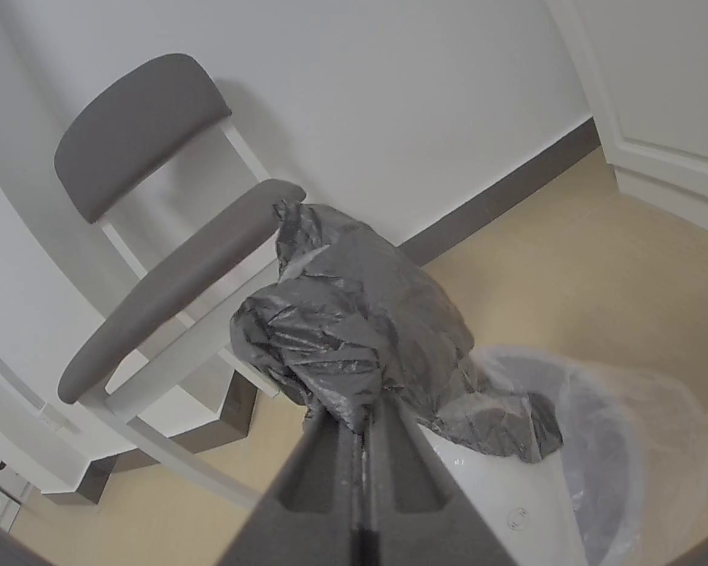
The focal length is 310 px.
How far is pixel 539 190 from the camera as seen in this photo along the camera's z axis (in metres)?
0.77

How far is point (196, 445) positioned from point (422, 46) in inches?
45.86

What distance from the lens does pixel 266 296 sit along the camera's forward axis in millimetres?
89

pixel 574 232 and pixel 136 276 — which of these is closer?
pixel 574 232

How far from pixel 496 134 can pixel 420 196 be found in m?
0.26

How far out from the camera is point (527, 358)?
23.8cm

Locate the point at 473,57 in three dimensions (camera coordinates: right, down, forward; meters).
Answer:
(0.286, -0.519, 0.586)

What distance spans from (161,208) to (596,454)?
3.016ft

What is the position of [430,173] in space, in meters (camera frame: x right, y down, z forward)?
(0.194, -0.270, 0.735)

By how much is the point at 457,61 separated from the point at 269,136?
0.48 metres

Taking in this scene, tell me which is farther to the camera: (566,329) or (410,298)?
(566,329)

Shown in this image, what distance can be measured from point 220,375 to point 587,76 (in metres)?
1.07

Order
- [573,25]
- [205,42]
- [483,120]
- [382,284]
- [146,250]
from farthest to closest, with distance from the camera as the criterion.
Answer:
[146,250]
[483,120]
[205,42]
[573,25]
[382,284]

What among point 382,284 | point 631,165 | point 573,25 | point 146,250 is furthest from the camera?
point 146,250

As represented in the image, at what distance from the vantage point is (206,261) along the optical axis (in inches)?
11.13

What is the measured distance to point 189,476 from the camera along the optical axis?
0.39m

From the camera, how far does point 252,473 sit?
0.65m

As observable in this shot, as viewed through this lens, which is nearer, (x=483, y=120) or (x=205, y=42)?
(x=205, y=42)

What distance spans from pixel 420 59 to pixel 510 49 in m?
0.24

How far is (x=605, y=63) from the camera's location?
1.147 ft

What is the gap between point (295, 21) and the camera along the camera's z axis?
527 millimetres

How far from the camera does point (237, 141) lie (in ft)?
1.89

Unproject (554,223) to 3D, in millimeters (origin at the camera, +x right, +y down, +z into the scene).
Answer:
(473, -127, 649)
